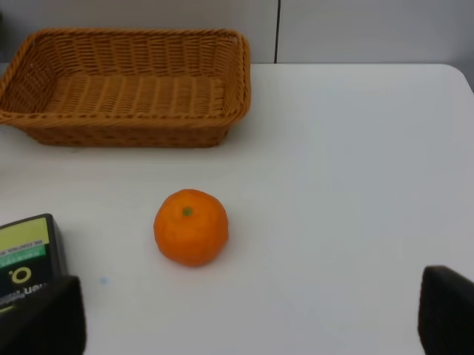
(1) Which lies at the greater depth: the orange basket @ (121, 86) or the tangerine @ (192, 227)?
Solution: The orange basket.
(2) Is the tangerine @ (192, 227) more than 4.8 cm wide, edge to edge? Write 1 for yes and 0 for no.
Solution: 1
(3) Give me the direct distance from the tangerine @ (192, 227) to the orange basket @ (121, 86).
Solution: 12.5 in.
